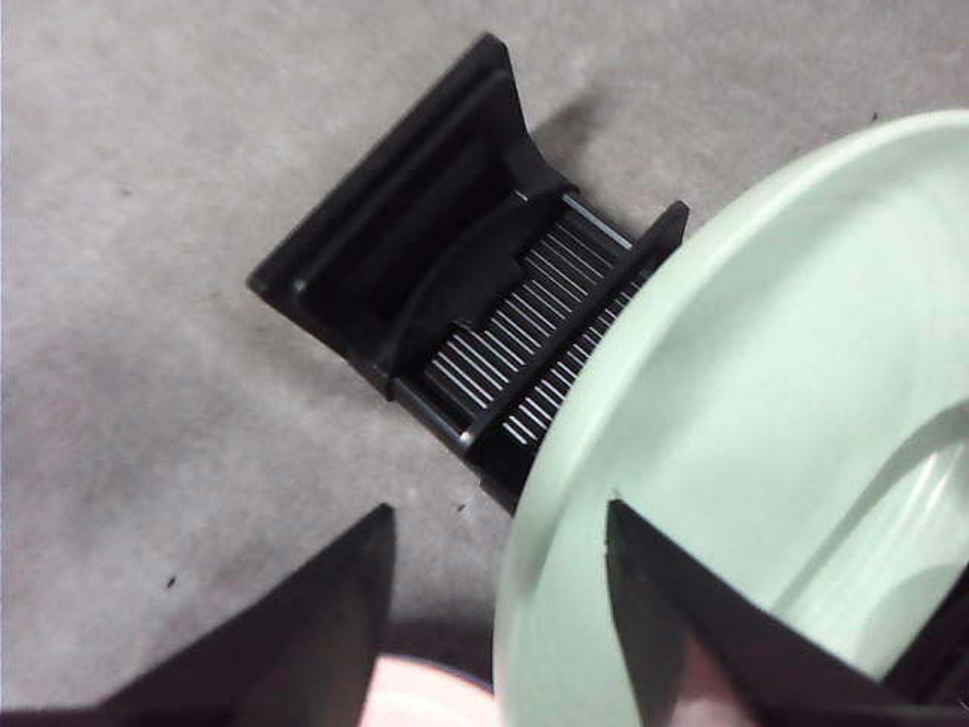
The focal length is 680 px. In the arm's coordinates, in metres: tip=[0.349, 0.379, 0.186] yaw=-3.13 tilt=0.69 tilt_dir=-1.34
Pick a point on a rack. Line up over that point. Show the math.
Rack: at (439, 290)
Where the gripper would land: (502, 525)
Gap right in the image ≈ -0.044 m
Gap up in the image ≈ 0.098 m
Image right, in the arm's axes = (cos(yaw), sin(yaw)) = (cos(-3.13), sin(-3.13)) = (-1.000, -0.012)
Image up, in the arm's axes = (-sin(yaw), cos(yaw)) = (0.012, -1.000)
Move = gap right * image right + gap up * image up = -0.044 * (-1.000, -0.012) + 0.098 * (0.012, -1.000) = (0.045, -0.097) m
New position = tip + move = (0.349, 0.379) + (0.045, -0.097) = (0.394, 0.282) m
Distance to move = sqrt(0.045^2 + (-0.097)^2) = 0.107 m
Already lined up (within 0.02 m)? 0.107 >= 0.02, so no
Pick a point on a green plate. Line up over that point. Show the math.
Green plate: at (757, 453)
Where the gripper would land: (502, 525)
Gap right in the image ≈ 0.057 m
Gap up in the image ≈ 0.022 m
Image right, in the arm's axes = (cos(yaw), sin(yaw)) = (cos(-3.13), sin(-3.13)) = (-1.000, -0.012)
Image up, in the arm's axes = (-sin(yaw), cos(yaw)) = (0.012, -1.000)
Move = gap right * image right + gap up * image up = 0.057 * (-1.000, -0.012) + 0.022 * (0.012, -1.000) = (-0.057, -0.023) m
New position = tip + move = (0.349, 0.379) + (-0.057, -0.023) = (0.292, 0.356) m
Distance to move = sqrt((-0.057)^2 + (-0.023)^2) = 0.061 m
Already lined up (within 0.02 m)? 0.061 >= 0.02, so no
